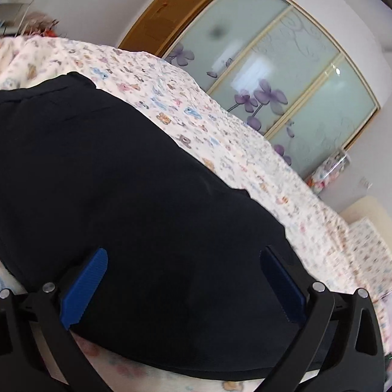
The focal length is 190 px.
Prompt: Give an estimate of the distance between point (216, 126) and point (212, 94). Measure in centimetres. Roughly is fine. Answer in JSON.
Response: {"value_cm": 165}

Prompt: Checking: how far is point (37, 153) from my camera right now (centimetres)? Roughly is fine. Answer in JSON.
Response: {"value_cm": 9}

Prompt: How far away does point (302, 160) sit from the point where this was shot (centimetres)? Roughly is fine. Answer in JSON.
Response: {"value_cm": 207}

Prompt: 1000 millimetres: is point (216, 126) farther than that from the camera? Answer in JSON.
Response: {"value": false}

